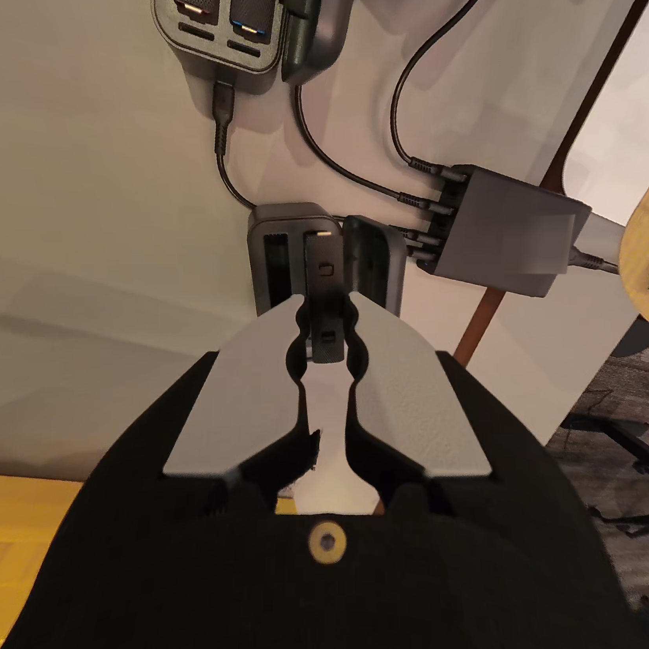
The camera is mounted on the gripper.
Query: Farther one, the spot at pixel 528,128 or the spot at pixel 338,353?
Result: the spot at pixel 528,128
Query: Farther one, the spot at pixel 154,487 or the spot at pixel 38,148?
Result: the spot at pixel 38,148
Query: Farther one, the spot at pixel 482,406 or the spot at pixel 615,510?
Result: the spot at pixel 615,510
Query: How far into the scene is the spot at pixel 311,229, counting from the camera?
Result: about 16 cm
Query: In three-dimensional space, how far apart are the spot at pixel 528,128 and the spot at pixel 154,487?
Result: about 27 cm
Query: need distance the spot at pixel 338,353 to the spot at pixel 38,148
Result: about 19 cm
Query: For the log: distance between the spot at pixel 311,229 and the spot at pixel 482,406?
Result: about 11 cm
